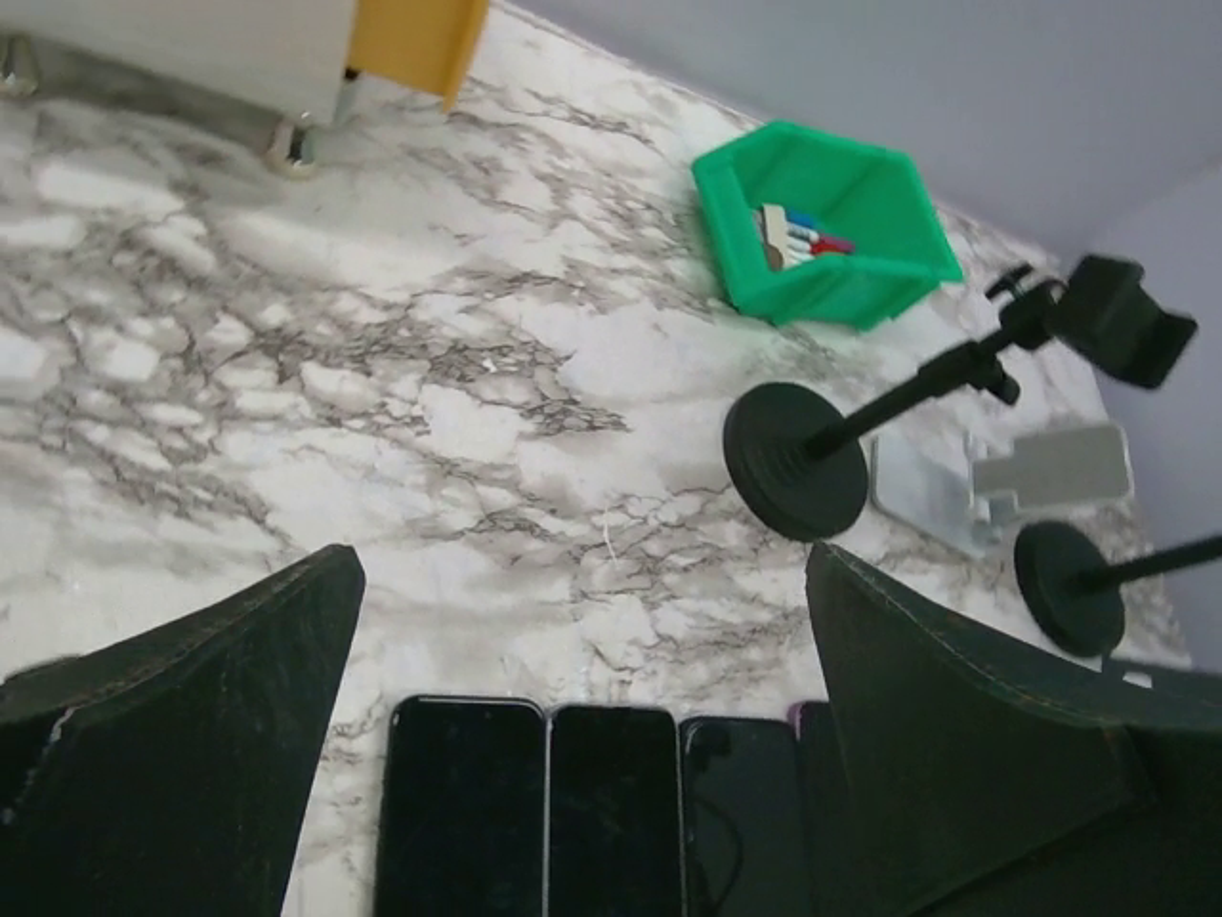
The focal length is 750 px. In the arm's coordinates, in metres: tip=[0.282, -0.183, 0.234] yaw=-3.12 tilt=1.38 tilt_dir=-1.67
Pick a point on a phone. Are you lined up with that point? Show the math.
Phone: at (461, 830)
Where the gripper would land if lowered straight down: (346, 714)
Offset right in the image ≈ 0.053 m
Offset up in the image ≈ -0.045 m
Image right, in the arm's axes = (cos(yaw), sin(yaw)) = (cos(-3.12), sin(-3.12)) = (-1.000, -0.022)
Image up, in the arm's axes = (-sin(yaw), cos(yaw)) = (0.022, -1.000)
Move = offset right × image right + offset up × image up = 0.053 × (-1.000, -0.022) + (-0.045) × (0.022, -1.000) = (-0.054, 0.044) m
Goal = tip + move = (0.282, -0.183) + (-0.054, 0.044) = (0.228, -0.139) m
Distance to move = √((-0.054)² + 0.044²) = 0.070 m
Lined up (within 0.02 m)? 0.070 ≥ 0.02, so no
